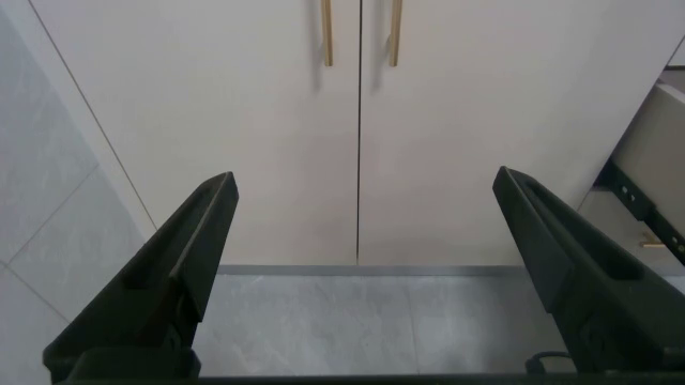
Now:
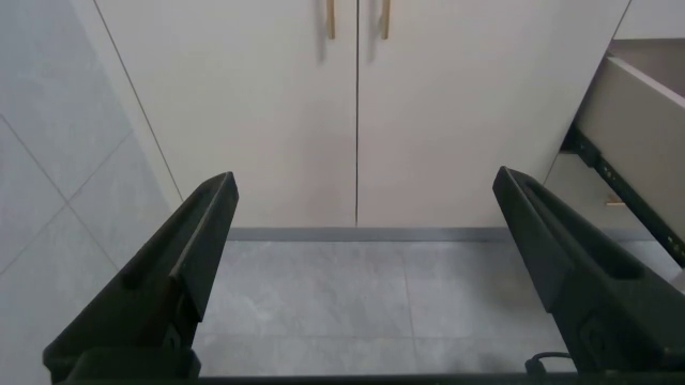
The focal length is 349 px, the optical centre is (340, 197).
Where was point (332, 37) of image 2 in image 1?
[329, 64]
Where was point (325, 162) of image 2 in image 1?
[322, 198]
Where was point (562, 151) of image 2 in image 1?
[595, 187]
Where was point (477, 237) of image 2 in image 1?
[490, 272]
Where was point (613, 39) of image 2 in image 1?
[668, 65]
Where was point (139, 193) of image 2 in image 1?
[107, 236]
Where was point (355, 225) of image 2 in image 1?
[356, 263]
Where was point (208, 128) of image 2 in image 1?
[185, 163]
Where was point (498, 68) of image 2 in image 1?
[526, 98]
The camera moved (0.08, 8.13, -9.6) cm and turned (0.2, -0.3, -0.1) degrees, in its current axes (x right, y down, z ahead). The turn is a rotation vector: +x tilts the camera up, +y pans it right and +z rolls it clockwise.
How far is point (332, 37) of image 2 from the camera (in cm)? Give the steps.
In image 1: (329, 64)
Lens distortion: small
With the camera's turn undone = (329, 64) rotated by (-0.2, 0.3, 0.1) degrees = (331, 65)
Parallax in y = 65 - 37 = 28 px
Pixels from centre = 65 - 197 = -132 px
Depth = (focal length × move down - pixels from centre × move ahead) / parallax = (349 × 8.13 - (-132) × (-9.6)) / 28 = (2837.37 - 1267.2) / 28 = 1570.17 / 28 = 56.1 cm
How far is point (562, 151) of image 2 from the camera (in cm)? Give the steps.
In image 1: (595, 187)
Lens distortion: small
With the camera's turn undone = (595, 187) rotated by (-0.2, 0.3, 0.1) degrees = (598, 189)
Parallax in y = 189 - 151 = 38 px
Pixels from centre = 189 - 197 = -8 px
Depth = (focal length × move down - pixels from centre × move ahead) / parallax = (349 × 8.13 - (-8) × (-9.6)) / 38 = (2837.37 - 76.8) / 38 = 2760.57 / 38 = 72.6 cm
